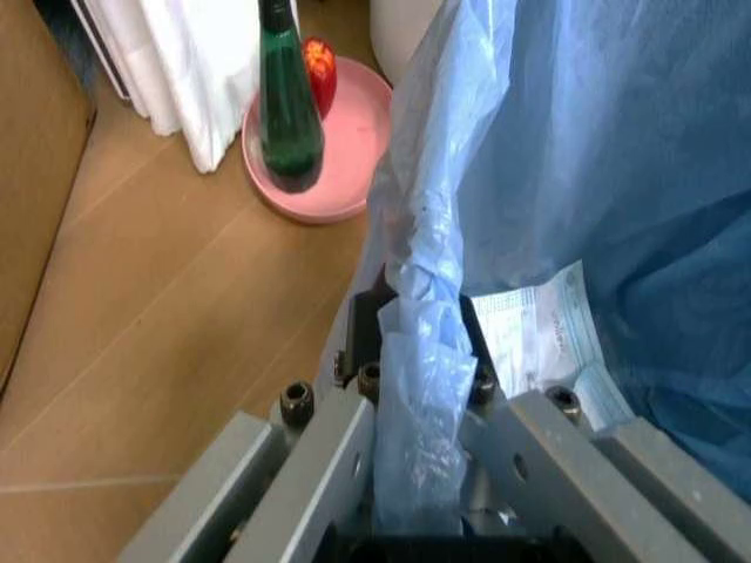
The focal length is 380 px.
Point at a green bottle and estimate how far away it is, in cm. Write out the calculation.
Position in the image: (288, 116)
Endpoints: (260, 96), (312, 94)
Size in pixels = sqrt((312 - 260)**2 + (96 - 94)**2) = 52 px
Real size ~ 5.5 cm
Depth = focal length * real size / size in pixels = 380 * 5.5 / 52 = 40.2 cm
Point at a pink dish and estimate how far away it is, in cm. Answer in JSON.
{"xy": [353, 147], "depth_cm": 50.4}
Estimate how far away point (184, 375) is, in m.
0.398
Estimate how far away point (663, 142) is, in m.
0.182
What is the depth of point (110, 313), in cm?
41.6
